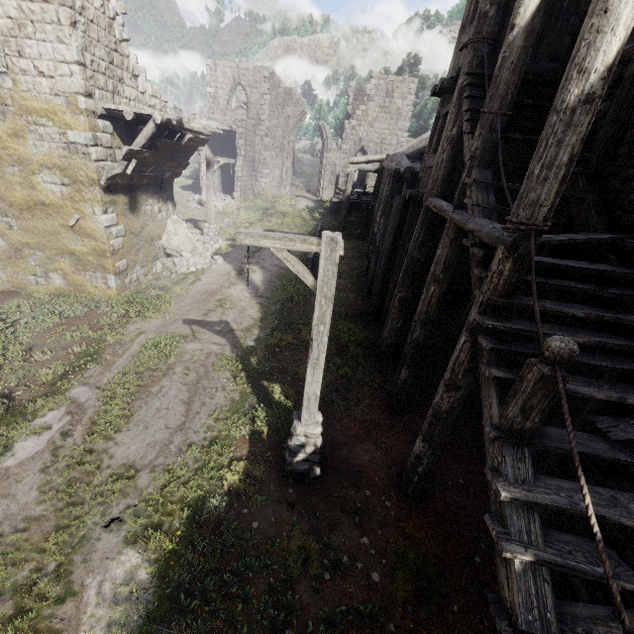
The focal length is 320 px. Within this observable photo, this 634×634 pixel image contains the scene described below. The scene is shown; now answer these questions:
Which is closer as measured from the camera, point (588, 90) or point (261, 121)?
point (588, 90)

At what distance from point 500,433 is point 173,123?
42.3 feet

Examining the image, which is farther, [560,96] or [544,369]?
[560,96]

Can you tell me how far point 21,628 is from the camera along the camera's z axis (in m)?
4.00

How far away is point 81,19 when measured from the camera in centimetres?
899

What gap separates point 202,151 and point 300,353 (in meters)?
24.5

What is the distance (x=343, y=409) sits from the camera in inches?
321

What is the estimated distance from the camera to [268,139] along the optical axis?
30703 millimetres

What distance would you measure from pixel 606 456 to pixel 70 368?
10962mm

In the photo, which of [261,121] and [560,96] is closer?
[560,96]

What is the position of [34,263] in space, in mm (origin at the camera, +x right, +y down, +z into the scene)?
(-10197, -1947, 11430)

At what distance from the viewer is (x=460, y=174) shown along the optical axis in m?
7.86

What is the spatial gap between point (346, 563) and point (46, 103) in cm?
1400

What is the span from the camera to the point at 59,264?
11.4 metres

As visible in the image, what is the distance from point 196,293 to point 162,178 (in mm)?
5279

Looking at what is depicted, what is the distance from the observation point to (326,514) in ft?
18.8

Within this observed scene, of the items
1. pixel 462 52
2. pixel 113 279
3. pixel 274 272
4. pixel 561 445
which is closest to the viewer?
pixel 561 445

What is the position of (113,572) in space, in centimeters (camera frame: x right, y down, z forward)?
(-297, 372, 462)

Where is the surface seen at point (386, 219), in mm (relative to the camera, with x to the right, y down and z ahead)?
(2886, -4033, 13102)

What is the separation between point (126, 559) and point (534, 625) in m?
5.27

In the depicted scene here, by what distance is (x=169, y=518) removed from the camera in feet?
17.7

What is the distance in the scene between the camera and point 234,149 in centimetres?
3138

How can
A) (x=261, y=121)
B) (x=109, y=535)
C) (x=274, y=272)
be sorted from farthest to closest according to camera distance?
(x=261, y=121) → (x=274, y=272) → (x=109, y=535)
